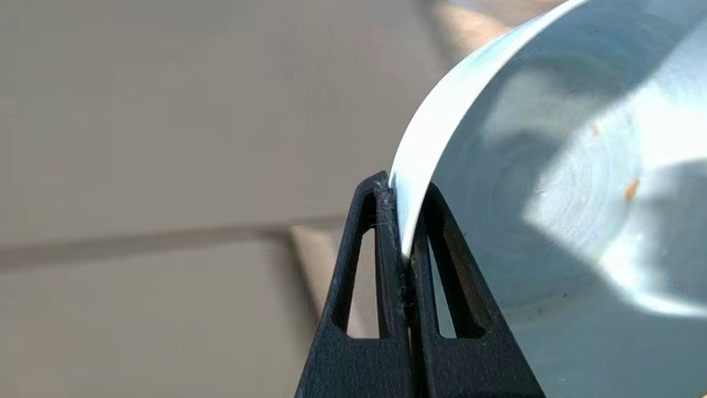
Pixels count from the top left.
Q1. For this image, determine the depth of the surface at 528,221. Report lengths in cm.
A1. The surface at 528,221 sits about 19.6 cm away.

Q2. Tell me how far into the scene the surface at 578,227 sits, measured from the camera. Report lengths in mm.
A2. Somewhere near 201 mm.

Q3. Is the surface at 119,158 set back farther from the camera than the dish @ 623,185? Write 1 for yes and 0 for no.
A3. 1

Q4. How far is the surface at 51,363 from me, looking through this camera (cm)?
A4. Estimated at 18.9 cm.

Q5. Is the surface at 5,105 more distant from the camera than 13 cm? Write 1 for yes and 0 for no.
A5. 1

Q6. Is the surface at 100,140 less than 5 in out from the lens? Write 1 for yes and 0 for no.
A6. 0

